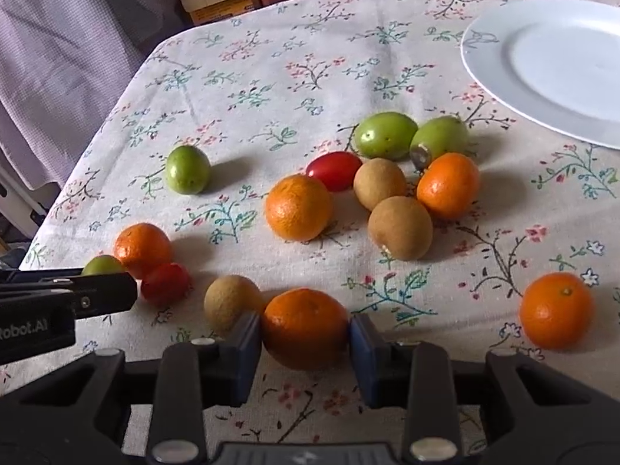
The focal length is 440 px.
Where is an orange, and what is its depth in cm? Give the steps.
Location: (304, 327)
Endpoints: (304, 288), (304, 370)
Size in pixels = 370 - 288 = 82 px
Actual size ≈ 2.7 cm
Depth = focal length * actual size / size in pixels = 440 * 2.7 / 82 = 14.5 cm
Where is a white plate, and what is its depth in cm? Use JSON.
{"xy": [592, 72], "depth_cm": 24.5}
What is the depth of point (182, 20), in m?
0.606
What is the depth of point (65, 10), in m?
0.495
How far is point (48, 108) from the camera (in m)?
0.574
